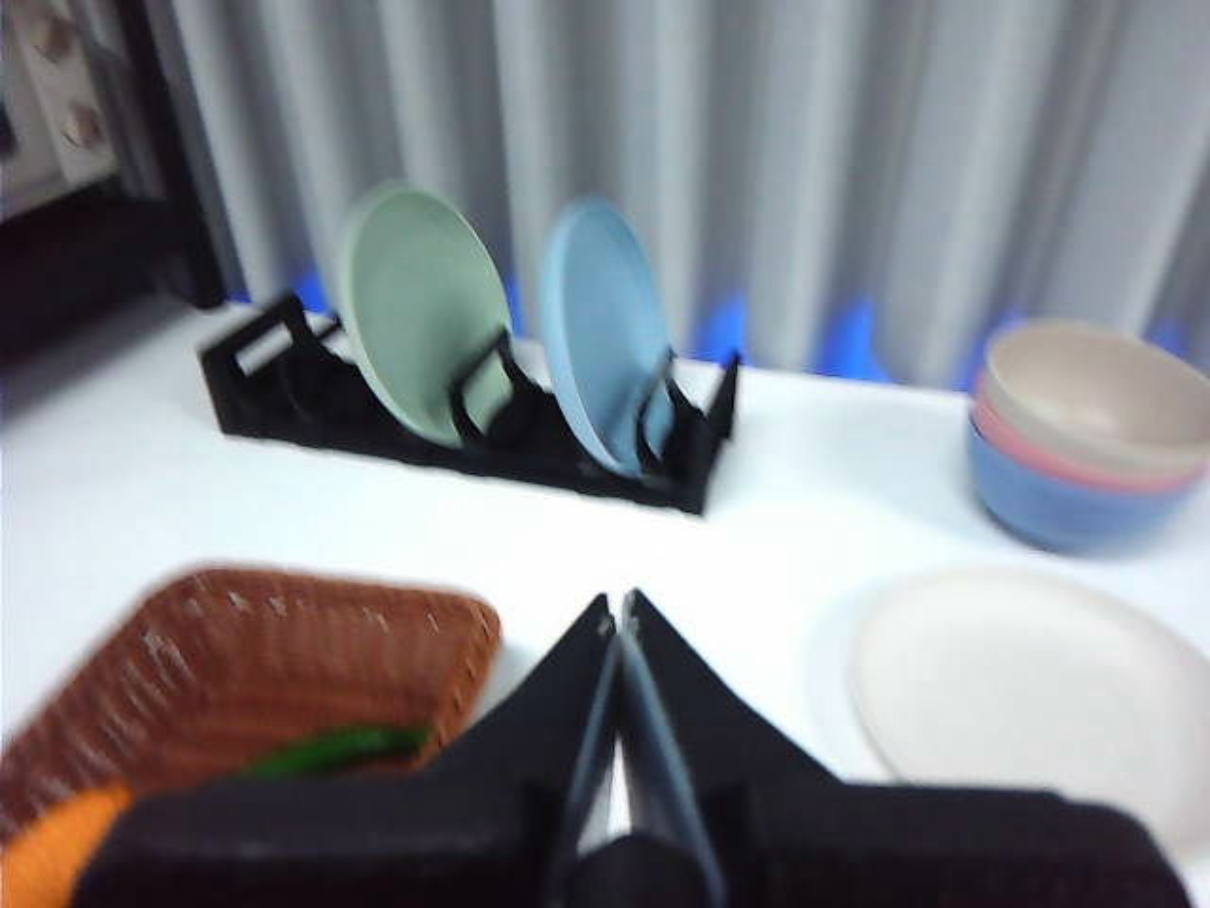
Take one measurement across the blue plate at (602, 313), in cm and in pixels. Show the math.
Physical size ≈ 19.2 cm
Edge pixels: (578, 200), (632, 473)
Size in the image = √((632 - 578)² + (473 - 200)²) = 278 px
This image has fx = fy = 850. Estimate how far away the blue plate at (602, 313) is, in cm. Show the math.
Depth = focal length · physical size / size in the image = 850 · 19.2 / 278 = 58.7 cm
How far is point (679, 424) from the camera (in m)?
0.668
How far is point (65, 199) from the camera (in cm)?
83.4
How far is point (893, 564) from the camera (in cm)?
57.6
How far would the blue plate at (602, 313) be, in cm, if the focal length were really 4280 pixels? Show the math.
Depth = focal length · physical size / size in the image = 4280 · 19.2 / 278 = 295.6 cm
